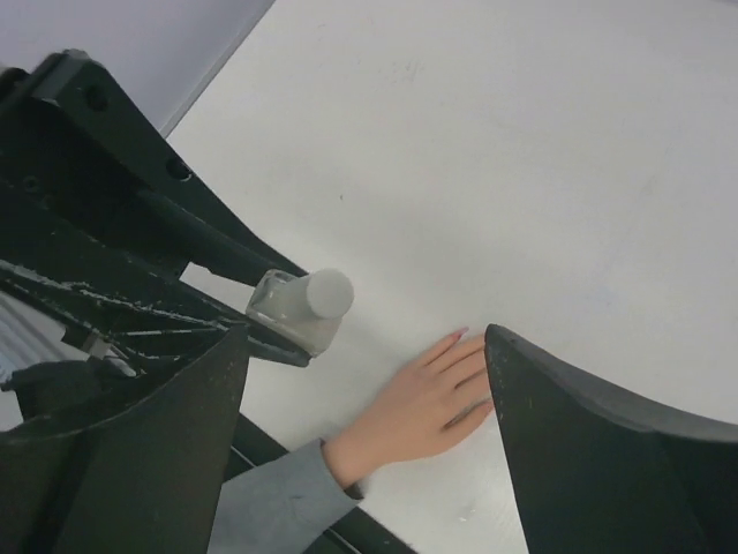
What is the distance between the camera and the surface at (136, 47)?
62.9 cm.
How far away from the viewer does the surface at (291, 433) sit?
About 47.4 cm.
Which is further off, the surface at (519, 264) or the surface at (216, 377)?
That's the surface at (519, 264).
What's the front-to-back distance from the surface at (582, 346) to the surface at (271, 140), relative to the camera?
by 16.3 cm
